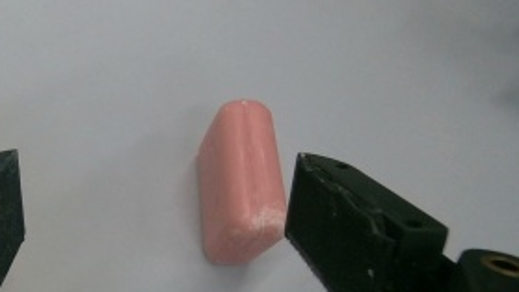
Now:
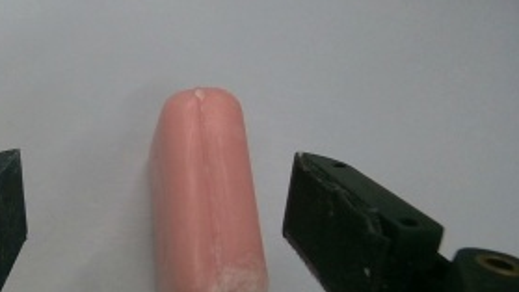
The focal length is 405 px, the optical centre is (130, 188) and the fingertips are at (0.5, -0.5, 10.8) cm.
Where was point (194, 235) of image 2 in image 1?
[236, 207]
